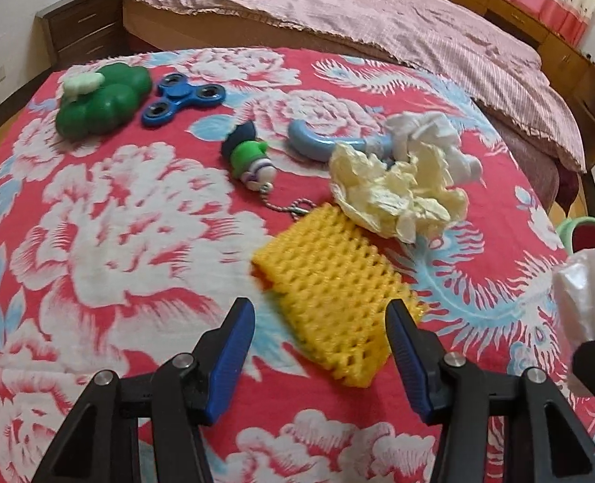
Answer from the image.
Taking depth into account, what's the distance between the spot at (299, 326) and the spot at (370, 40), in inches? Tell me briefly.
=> That's roughly 27.1 in.
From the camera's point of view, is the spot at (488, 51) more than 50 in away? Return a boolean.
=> False
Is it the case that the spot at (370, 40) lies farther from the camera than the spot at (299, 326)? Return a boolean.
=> True
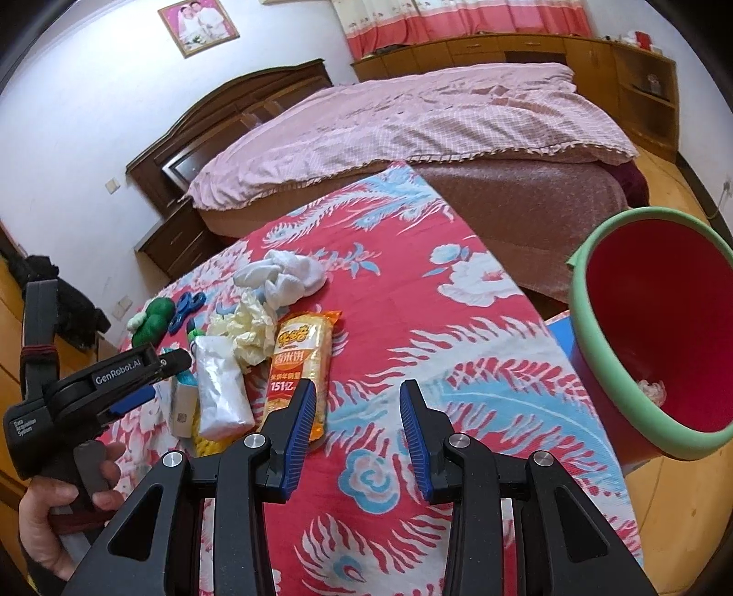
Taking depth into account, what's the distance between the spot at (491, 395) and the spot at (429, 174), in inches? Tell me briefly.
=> That's roughly 22.0 in.
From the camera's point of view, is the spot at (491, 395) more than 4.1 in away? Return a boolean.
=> True
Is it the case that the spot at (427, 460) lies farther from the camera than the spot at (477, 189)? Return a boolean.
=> False
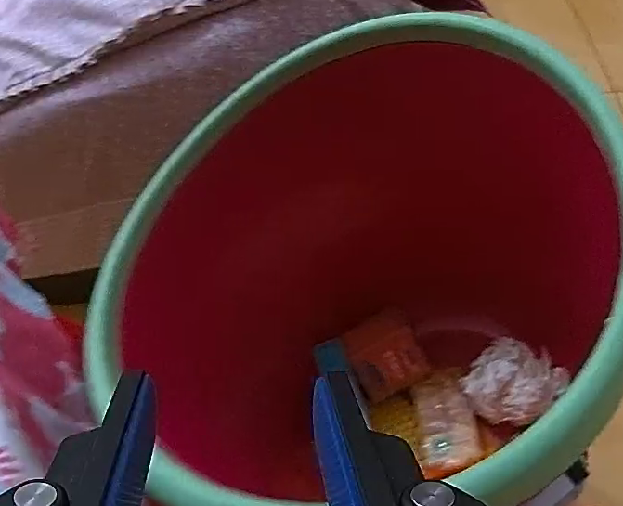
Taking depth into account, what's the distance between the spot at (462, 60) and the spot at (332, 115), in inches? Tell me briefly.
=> That's roughly 3.3 in.
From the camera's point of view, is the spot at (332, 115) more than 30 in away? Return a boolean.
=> False
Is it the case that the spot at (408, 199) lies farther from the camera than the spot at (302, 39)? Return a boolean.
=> False
